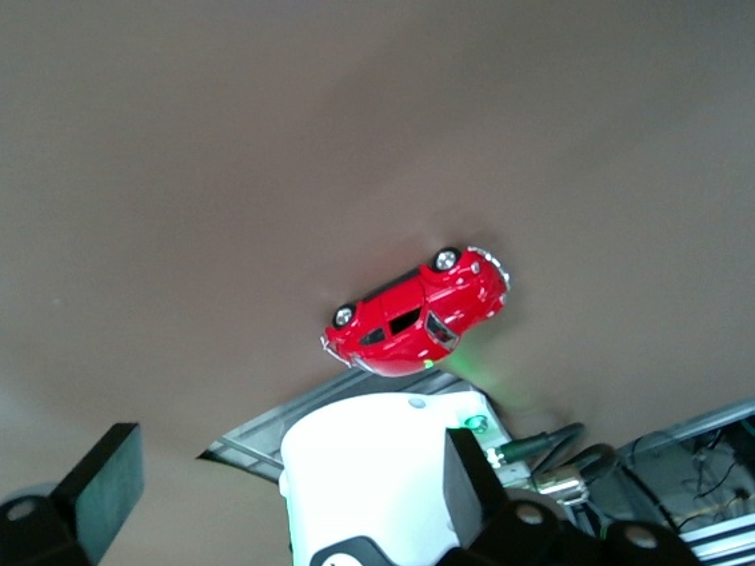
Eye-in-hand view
Relative to the camera, the toy at (406,325) sits at a depth of 27 cm.
Relative to the end effector, the toy at (406,325) falls on the right.
